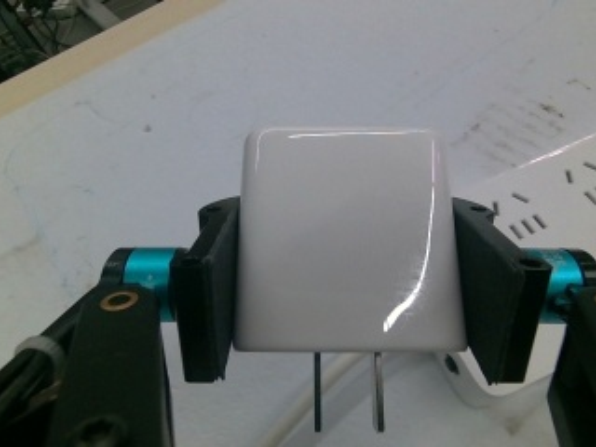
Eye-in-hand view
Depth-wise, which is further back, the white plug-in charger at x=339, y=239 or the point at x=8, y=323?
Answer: point at x=8, y=323
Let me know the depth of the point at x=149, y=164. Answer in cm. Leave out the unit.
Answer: 26.9
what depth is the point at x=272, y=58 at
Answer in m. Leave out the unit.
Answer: 0.309
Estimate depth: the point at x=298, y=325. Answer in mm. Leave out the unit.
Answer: 72
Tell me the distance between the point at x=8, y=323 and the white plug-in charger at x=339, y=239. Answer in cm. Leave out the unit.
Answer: 22.8
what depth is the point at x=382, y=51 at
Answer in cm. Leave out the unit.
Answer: 30.0
